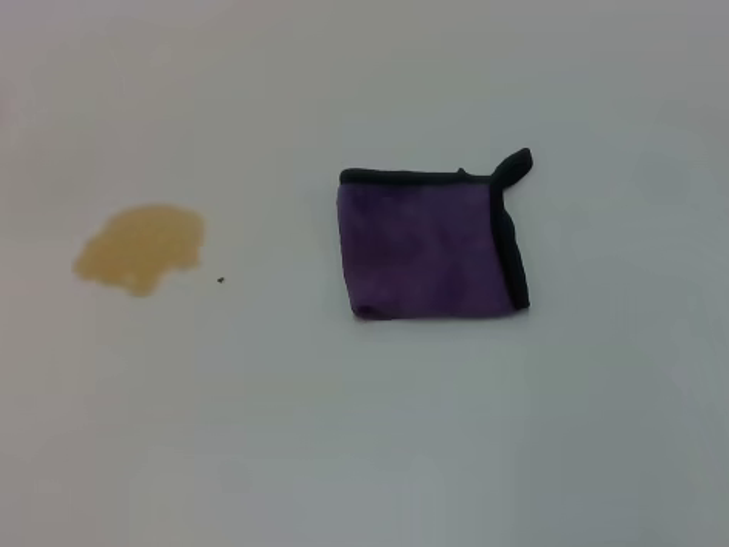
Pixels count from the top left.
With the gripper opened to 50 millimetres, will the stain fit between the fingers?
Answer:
No.
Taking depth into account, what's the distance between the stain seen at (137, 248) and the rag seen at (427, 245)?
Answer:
186 millimetres.
